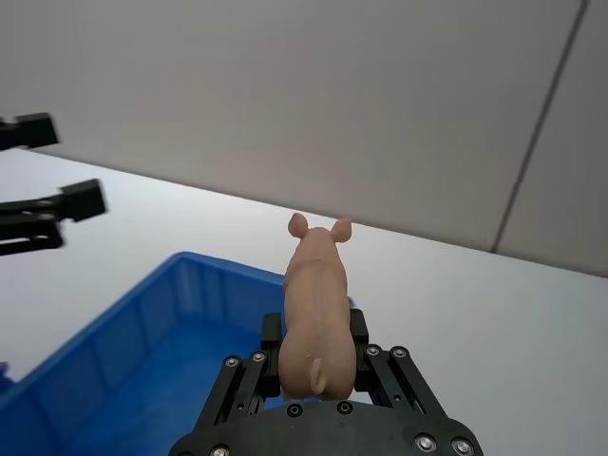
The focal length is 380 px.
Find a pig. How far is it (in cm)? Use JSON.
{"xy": [316, 313], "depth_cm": 14.3}
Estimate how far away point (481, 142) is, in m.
0.465
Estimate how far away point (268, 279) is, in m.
0.335
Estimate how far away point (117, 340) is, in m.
0.298
